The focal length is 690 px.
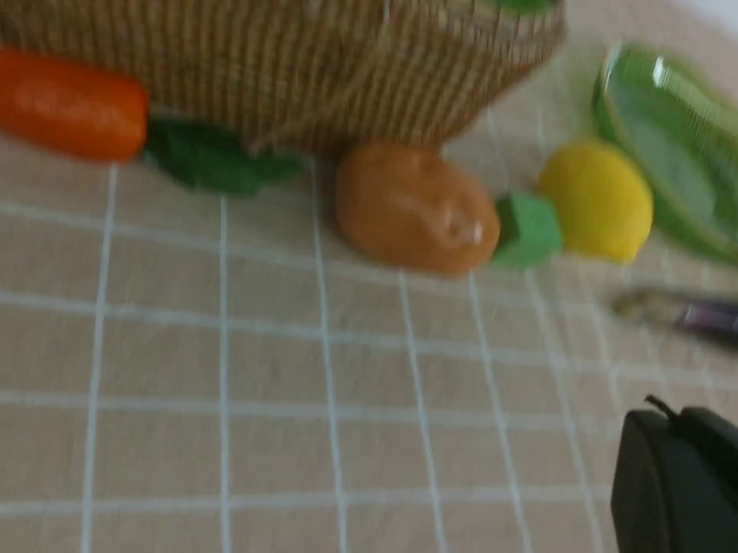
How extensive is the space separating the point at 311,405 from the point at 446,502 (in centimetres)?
8.2

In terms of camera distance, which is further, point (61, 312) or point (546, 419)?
point (546, 419)

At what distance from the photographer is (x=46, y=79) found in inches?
11.38

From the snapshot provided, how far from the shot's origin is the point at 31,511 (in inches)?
9.43

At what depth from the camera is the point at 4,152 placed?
0.998 feet

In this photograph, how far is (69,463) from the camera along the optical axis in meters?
0.254

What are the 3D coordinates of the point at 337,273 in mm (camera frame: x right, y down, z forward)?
(-17, -2, 375)

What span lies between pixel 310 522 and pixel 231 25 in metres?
0.206

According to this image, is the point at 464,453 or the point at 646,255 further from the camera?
the point at 646,255

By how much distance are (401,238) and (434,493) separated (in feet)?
0.409

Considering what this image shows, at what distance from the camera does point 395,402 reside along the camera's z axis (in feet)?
1.148

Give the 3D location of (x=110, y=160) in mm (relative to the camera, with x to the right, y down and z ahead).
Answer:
(-114, -51, 313)

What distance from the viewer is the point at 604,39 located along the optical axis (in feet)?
2.330

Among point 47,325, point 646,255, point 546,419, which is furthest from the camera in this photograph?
point 646,255

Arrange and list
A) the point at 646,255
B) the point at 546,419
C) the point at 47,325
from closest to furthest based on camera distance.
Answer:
the point at 47,325
the point at 546,419
the point at 646,255

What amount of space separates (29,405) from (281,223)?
0.156 metres

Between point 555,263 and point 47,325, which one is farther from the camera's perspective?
point 555,263

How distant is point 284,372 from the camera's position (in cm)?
32.4

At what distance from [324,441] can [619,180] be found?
0.848ft

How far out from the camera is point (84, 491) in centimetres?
25.2

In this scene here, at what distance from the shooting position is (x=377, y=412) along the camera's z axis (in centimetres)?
34.0

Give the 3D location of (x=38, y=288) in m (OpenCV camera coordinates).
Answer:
(-0.130, 0.005, 0.281)

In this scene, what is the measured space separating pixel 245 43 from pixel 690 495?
254mm
